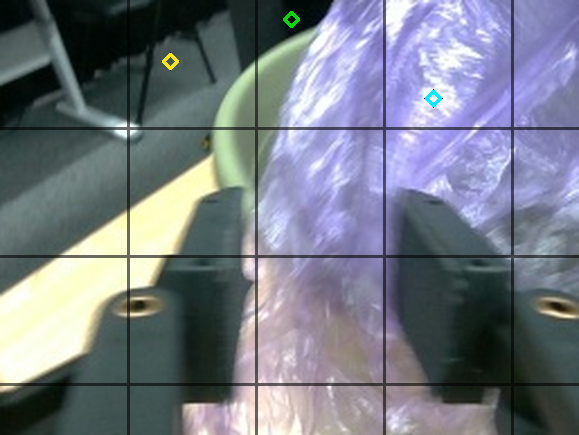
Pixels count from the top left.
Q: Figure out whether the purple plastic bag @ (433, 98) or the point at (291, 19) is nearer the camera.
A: The purple plastic bag @ (433, 98).
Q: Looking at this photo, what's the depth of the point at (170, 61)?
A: Roughly 237.7 cm.
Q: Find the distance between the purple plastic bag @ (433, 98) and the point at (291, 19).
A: Roughly 145.6 cm.
